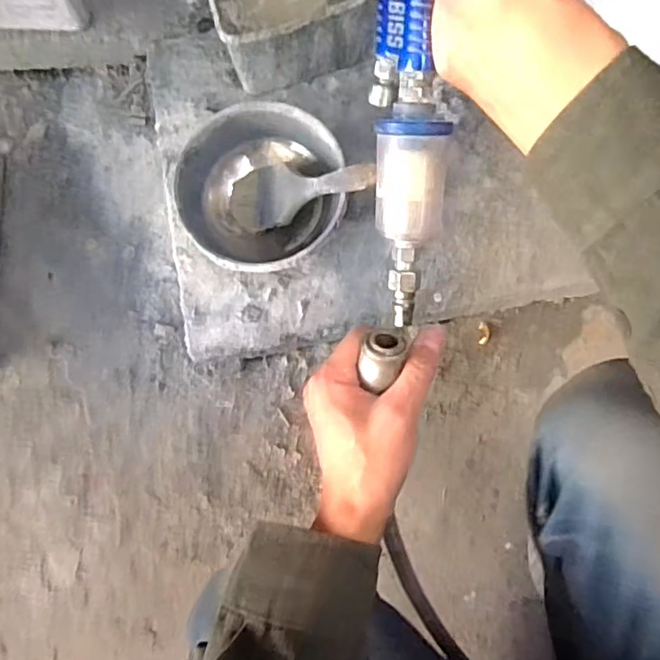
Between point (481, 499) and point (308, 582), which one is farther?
point (481, 499)

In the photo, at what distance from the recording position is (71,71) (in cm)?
71.4

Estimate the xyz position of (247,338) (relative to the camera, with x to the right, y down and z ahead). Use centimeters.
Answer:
(-9.1, 0.9, 61.1)

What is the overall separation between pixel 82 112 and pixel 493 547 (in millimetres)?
735

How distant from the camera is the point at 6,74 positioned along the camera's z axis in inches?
27.43

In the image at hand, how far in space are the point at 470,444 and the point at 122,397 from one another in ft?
1.370

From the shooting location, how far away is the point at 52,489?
25.32 inches

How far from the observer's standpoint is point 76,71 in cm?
71.5

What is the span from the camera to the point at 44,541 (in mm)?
634

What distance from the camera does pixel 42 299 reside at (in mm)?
678

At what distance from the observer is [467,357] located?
0.664 metres

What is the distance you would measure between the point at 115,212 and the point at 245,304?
229 mm

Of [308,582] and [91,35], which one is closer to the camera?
[308,582]

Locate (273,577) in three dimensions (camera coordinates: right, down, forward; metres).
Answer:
(-0.031, 0.138, 0.309)

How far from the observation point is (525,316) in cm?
66.5

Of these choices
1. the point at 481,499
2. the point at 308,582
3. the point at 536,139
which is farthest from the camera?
the point at 481,499

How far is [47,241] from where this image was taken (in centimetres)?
68.5

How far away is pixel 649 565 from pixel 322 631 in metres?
0.175

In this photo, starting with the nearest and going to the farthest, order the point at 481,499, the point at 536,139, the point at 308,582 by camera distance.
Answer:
1. the point at 536,139
2. the point at 308,582
3. the point at 481,499

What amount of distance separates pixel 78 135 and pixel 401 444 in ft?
2.029

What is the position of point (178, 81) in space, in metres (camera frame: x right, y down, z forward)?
(-0.177, -0.291, 0.650)

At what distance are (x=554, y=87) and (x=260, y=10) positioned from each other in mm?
424

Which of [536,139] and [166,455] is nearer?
[536,139]
